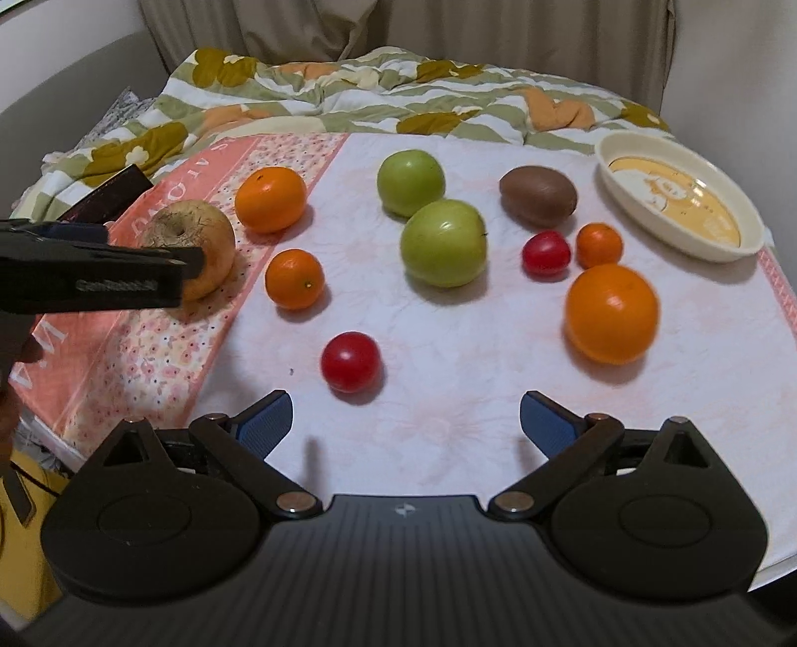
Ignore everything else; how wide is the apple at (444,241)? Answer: 5.1 cm.
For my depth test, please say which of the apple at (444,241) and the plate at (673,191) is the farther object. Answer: The plate.
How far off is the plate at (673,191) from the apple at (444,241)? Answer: 29.0 cm.
